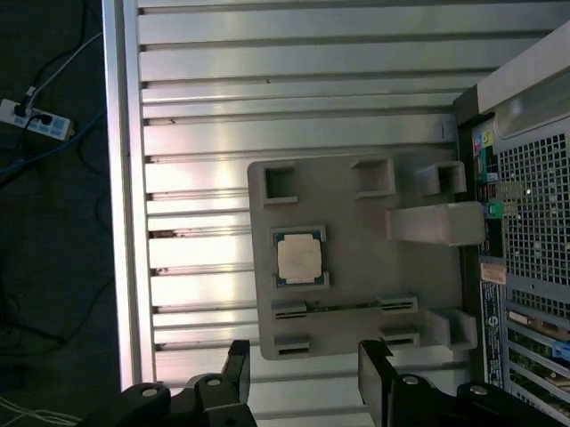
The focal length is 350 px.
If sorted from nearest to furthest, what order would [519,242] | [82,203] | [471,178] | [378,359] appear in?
[378,359] < [519,242] < [471,178] < [82,203]

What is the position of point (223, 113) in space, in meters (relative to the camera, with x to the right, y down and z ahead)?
(-0.064, -0.111, 0.373)

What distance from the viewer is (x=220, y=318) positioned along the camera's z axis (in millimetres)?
371

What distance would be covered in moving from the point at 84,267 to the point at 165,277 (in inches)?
37.75

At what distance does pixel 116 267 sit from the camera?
0.367 meters

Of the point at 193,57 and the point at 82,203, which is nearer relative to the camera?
the point at 193,57

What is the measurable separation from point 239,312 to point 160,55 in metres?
0.285

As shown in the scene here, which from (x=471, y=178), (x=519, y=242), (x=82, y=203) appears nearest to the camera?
(x=519, y=242)

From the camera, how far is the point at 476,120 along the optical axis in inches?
13.35

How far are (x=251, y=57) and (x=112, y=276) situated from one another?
40.00 inches

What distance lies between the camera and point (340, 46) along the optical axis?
1.235 ft

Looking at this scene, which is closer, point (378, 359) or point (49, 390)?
point (378, 359)

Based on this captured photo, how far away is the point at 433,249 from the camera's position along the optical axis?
372 mm

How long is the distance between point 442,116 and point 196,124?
0.864ft

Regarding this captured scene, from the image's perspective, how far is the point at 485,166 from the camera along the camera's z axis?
341mm

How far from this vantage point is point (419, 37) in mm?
379

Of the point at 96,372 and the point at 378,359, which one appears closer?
the point at 378,359

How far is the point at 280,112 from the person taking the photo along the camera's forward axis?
1.230 ft

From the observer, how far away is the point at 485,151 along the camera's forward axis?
1.116ft

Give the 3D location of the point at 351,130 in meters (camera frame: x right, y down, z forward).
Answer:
(0.072, -0.094, 0.376)

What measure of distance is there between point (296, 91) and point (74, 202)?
1055 mm

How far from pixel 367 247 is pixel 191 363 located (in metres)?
0.221

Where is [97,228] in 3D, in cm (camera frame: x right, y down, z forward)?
(-61.4, 3.1, 115.9)
